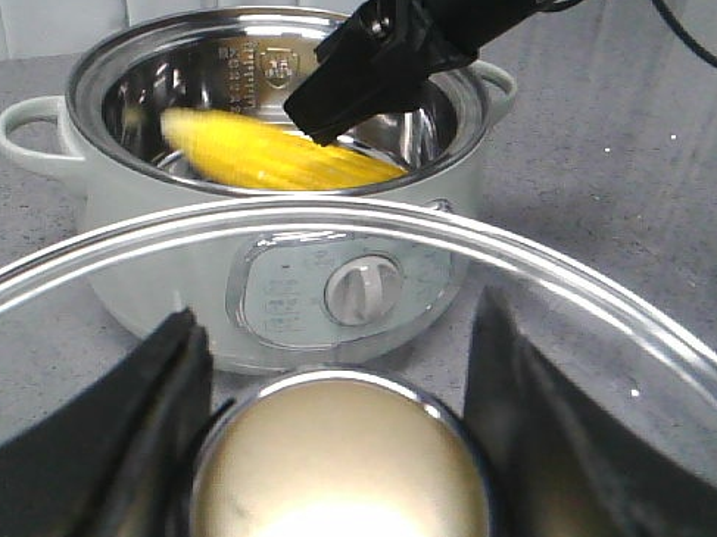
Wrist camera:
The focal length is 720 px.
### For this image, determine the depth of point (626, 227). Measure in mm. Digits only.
558

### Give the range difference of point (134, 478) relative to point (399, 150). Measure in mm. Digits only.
-392

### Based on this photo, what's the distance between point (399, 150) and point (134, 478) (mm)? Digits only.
409

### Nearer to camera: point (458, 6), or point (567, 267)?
point (567, 267)

